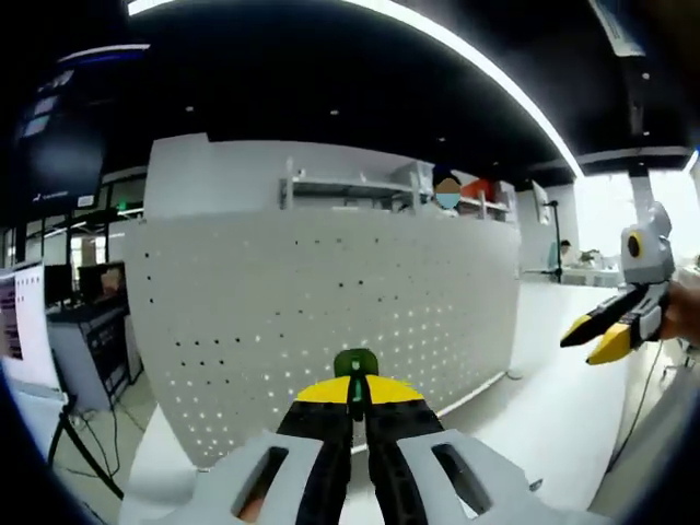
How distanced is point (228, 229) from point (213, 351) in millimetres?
139

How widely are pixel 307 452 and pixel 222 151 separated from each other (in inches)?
120.63

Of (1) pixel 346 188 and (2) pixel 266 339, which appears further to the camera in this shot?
(1) pixel 346 188

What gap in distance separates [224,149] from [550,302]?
3407 millimetres

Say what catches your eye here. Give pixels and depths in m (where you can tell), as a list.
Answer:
- white perforated mounting plate (328, 312): 0.272 m
- white table (547, 405)

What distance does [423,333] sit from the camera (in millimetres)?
333

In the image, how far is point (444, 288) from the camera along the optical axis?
0.346m

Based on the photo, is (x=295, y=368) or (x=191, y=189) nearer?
(x=295, y=368)

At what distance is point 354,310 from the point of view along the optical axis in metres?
0.285

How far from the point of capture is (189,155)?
6.636ft

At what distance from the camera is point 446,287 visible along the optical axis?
1.142 feet

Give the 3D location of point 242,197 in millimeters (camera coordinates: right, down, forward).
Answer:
(-1290, -824, 2385)

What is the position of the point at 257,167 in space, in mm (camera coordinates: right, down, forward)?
(-1155, -1210, 2440)

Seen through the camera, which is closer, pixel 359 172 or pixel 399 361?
pixel 399 361

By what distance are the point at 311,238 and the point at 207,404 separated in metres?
0.249

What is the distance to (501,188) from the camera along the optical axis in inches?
159.06

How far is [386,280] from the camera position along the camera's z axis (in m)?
0.302

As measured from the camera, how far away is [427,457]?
1.74 inches
